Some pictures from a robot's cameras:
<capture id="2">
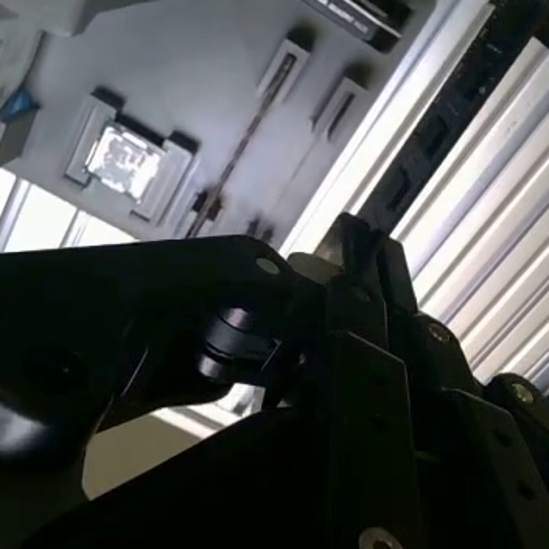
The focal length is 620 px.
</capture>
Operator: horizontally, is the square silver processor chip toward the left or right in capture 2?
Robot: left
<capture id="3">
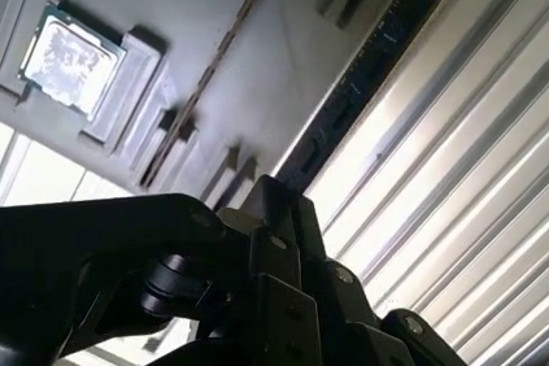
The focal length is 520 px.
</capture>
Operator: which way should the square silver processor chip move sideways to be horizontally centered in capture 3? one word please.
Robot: right
